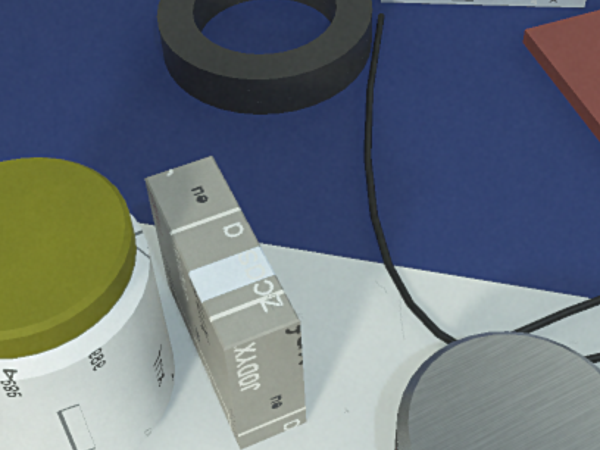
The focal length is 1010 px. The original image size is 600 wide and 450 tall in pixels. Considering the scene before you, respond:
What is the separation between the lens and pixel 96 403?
0.35 m

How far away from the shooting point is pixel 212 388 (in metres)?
0.41

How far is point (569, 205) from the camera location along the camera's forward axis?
466 millimetres

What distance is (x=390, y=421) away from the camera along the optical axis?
399mm

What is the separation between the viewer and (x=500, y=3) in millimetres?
559

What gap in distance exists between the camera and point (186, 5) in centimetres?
53.2

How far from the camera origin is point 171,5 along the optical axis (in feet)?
1.75

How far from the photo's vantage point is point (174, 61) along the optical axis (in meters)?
0.51

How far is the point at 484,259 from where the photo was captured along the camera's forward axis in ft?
1.47
